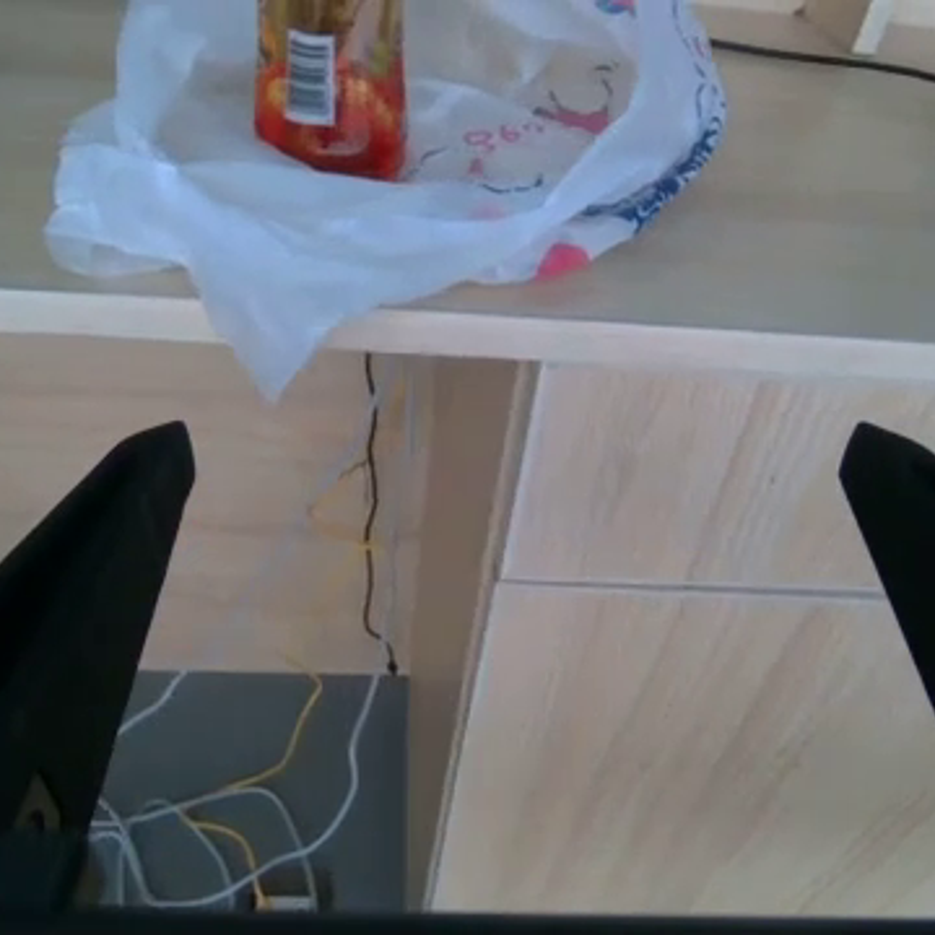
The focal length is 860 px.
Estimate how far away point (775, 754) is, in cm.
56.0
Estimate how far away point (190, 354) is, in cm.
90.2
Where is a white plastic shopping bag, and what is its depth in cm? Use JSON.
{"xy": [570, 102], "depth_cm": 46.1}
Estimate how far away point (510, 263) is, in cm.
32.2
